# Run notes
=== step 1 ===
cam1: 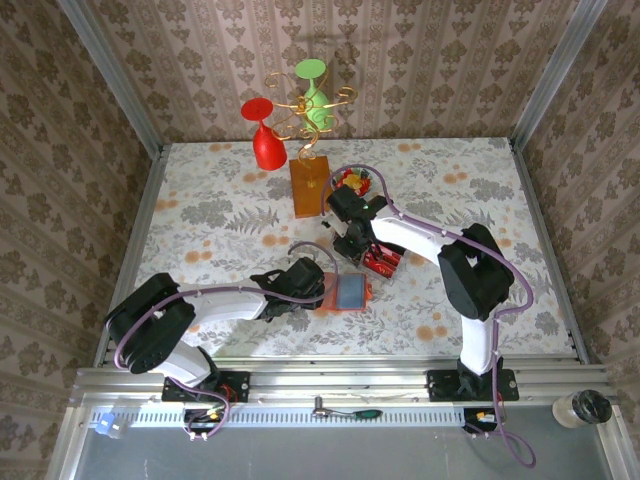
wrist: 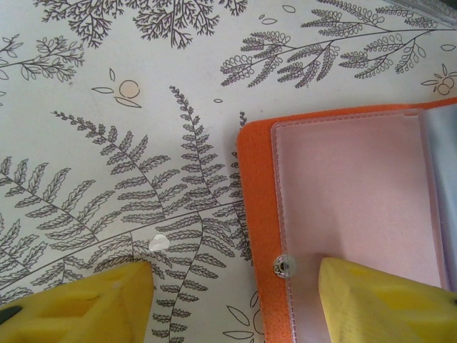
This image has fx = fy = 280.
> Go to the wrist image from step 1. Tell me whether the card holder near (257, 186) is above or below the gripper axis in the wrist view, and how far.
Up by 0.026 m.
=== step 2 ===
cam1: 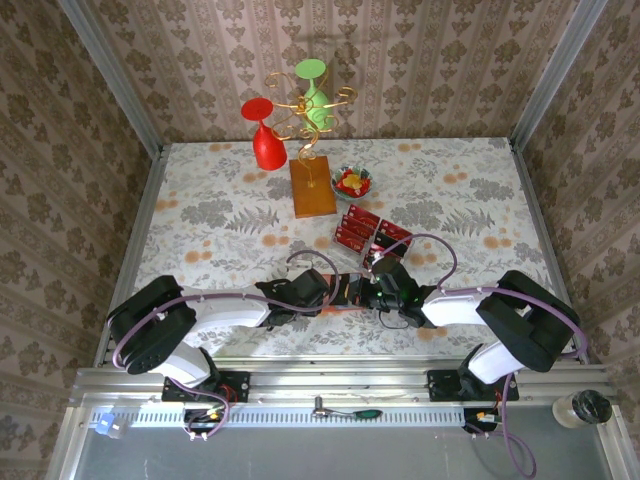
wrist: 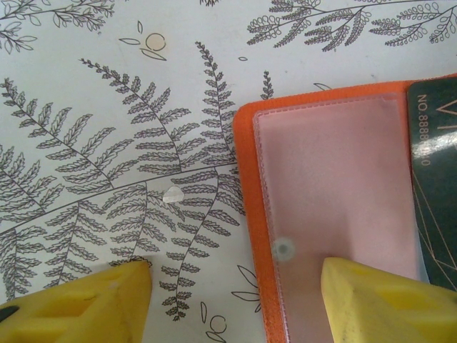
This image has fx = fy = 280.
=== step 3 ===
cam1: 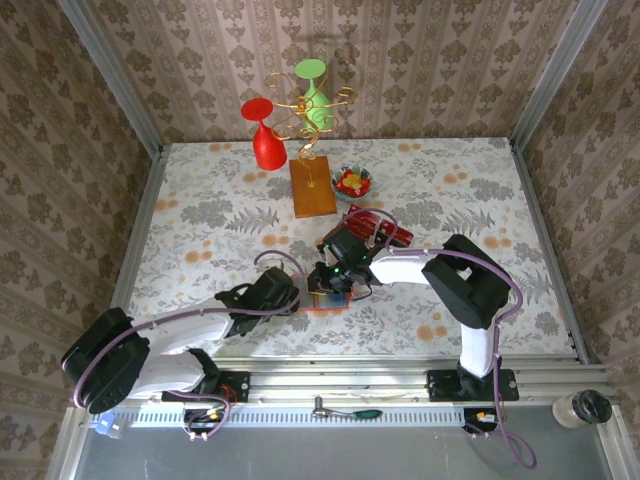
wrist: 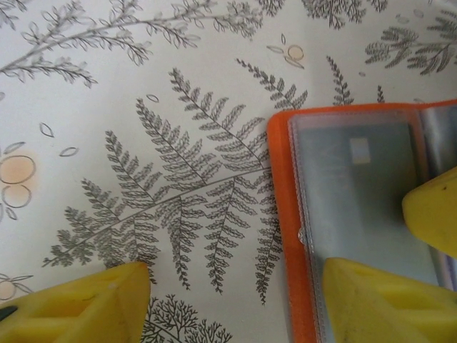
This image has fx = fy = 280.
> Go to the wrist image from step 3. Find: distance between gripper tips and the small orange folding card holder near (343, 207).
0.051 m.
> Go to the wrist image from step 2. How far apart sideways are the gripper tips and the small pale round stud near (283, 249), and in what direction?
Right by 0.017 m.
